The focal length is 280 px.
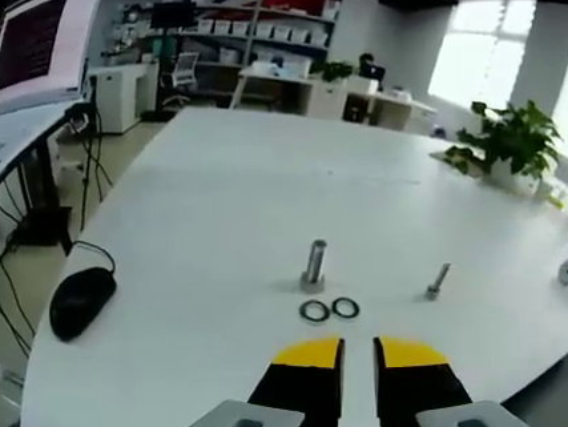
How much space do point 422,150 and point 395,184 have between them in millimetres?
483

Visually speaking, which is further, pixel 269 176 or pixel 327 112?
pixel 327 112

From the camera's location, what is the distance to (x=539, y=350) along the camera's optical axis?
0.239 m

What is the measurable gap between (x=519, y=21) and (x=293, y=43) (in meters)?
3.896

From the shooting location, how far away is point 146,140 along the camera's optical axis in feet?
9.350

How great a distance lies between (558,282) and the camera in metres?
0.367

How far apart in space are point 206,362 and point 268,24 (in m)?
5.559

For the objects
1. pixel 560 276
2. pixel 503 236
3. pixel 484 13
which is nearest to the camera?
pixel 560 276

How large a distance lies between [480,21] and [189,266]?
13.855 feet

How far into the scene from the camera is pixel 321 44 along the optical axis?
4705mm

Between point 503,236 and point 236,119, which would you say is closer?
point 503,236

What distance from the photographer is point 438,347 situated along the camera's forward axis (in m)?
0.270

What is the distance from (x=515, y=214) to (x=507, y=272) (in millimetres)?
368

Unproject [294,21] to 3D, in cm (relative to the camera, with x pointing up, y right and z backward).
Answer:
(362.6, -1.8, -449.6)

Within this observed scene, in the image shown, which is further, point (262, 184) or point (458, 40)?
point (458, 40)

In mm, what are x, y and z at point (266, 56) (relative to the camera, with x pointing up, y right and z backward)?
(2944, -478, -4780)

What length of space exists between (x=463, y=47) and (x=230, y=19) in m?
4.116

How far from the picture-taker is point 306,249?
0.415 m

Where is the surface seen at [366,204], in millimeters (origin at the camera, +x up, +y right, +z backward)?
(19, 168, -557)

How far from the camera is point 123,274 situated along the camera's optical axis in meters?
0.326

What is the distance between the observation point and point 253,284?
0.347m

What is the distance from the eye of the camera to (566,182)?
1471 mm

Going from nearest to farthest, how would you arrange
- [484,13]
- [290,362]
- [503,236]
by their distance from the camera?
[290,362] < [503,236] < [484,13]
